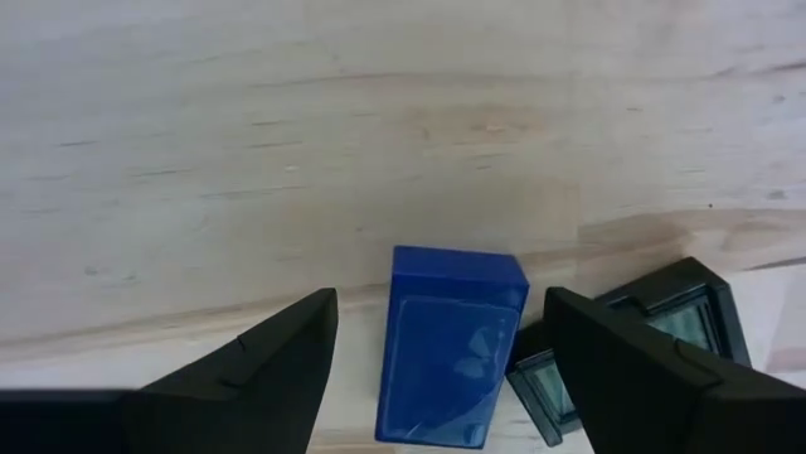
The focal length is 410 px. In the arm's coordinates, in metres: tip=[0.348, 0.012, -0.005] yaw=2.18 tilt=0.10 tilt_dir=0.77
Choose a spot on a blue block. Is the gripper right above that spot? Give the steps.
Blue block: pixel (457, 298)
Spot straight below the gripper: (444, 301)
Offset right in the image: about 0.003 m
Offset up in the image: about 0.008 m
Image right, in the arm's axes = (cos(yaw), sin(yaw)) = (cos(2.18), sin(2.18)) = (-0.572, 0.820)
Image up, in the arm's axes = (-sin(yaw), cos(yaw)) = (-0.820, -0.572)
Move = offset right * image right + offset up * image up = 0.003 * (-0.572, 0.820) + 0.008 * (-0.820, -0.572) = (-0.008, -0.002) m
Goal = tip + move = (0.348, 0.012) + (-0.008, -0.002) = (0.340, 0.010) m
Distance to move = sqrt((-0.008)^2 + (-0.002)^2) = 0.008 m
Lined up (within 0.02 m)? 0.008 < 0.02, so yes
